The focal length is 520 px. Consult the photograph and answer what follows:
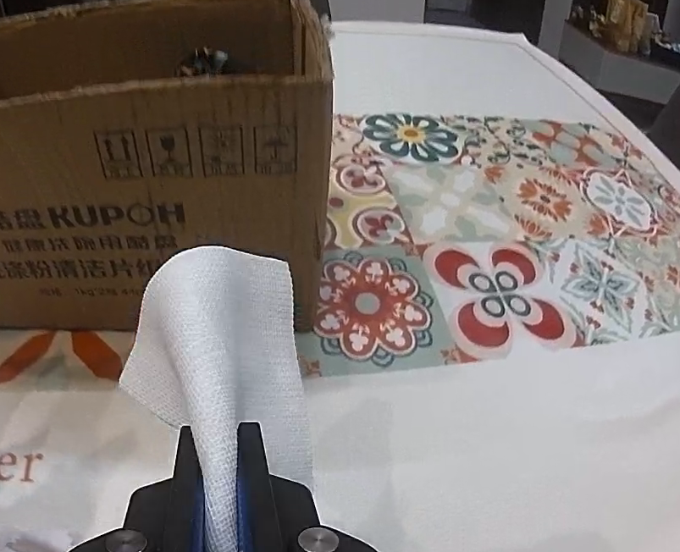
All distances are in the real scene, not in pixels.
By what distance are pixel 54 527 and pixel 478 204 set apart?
0.362 meters

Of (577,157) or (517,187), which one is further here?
(577,157)

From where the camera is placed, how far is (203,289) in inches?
5.23

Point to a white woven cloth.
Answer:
(218, 329)

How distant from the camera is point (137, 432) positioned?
0.238 metres

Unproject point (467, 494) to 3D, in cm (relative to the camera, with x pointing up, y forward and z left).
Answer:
(-10.4, 23.5, -6.6)

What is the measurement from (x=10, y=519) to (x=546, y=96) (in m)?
0.667

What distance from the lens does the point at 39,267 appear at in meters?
0.235

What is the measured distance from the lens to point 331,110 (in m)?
0.200

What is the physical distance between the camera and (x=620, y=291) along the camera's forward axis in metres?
0.350

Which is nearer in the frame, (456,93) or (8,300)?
(8,300)

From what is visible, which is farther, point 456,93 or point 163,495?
point 456,93

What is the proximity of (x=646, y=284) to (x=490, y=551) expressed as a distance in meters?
0.254

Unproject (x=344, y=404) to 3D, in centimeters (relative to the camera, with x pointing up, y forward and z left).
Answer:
(-6.6, 26.5, -0.3)

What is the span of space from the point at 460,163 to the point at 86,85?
1.008 feet

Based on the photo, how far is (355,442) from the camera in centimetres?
25.0

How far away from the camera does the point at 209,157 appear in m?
0.202

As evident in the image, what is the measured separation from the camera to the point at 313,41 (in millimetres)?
234
